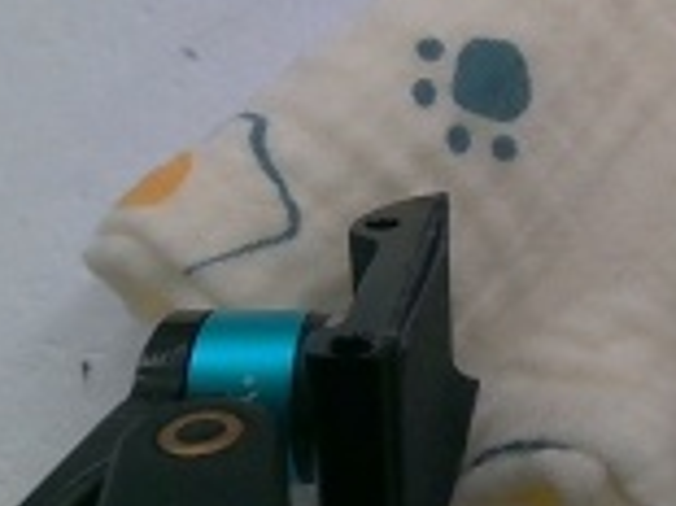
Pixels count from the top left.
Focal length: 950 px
Prompt: Find the distance between the cloth seen at column 647, row 37 and the camera.
[1] 115 millimeters
[2] 24 millimeters
[3] 52 millimeters
Response: [1] 115 millimeters

Prompt: Is the surface at column 176, row 2 farther from the camera than the surface at column 381, row 176, or is it the other way around?
[1] the surface at column 381, row 176
[2] the surface at column 176, row 2
Response: [2] the surface at column 176, row 2

Prompt: Need depth of the surface at column 647, row 172 from the camera.
[1] 51 millimeters
[2] 106 millimeters
Response: [2] 106 millimeters

